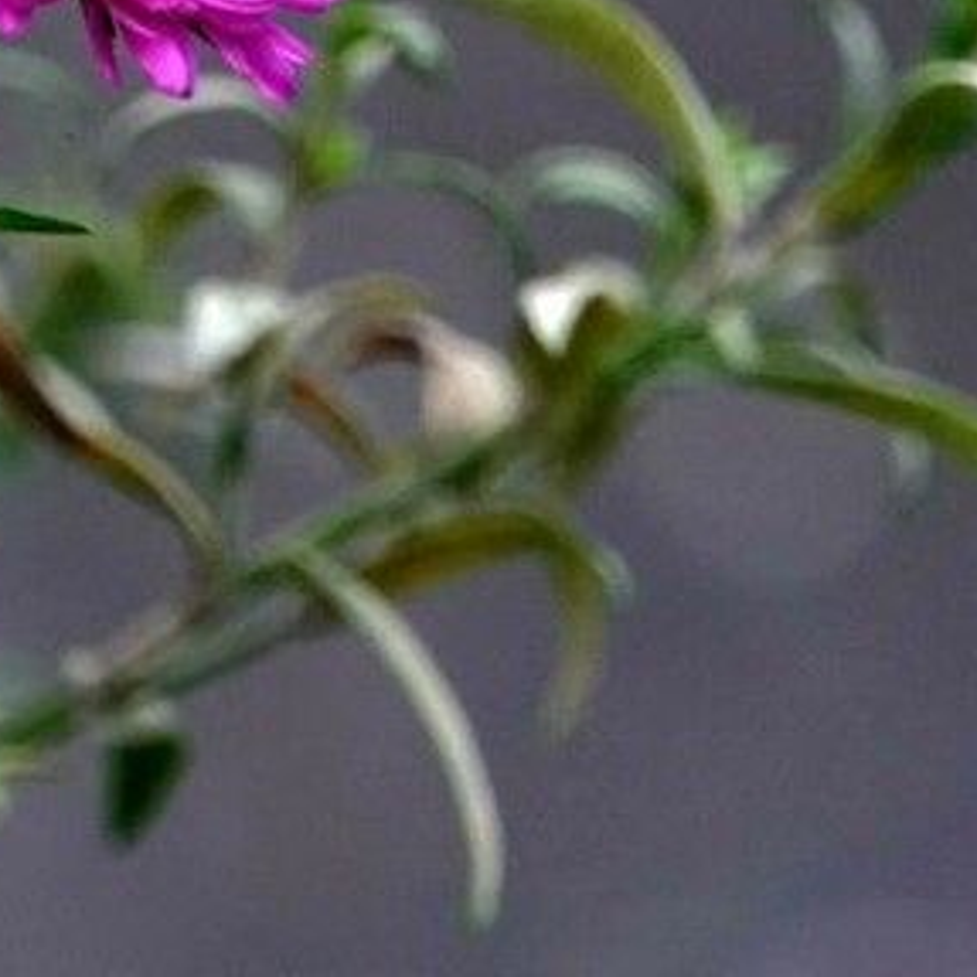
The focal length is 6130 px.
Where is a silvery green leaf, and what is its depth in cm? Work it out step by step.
Pixel: (427, 709)
Opposite edges: (318, 553), (498, 910)
Span in pixels = sqrt((498 - 318)^2 + (910 - 553)^2) = 400 px
Actual span: about 2.2 cm
Depth = focal length * actual span / span in pixels = 6130 * 2.2 / 400 = 33.7 cm
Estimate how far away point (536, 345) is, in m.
0.338
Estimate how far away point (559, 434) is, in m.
0.344
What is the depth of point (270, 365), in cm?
33.8
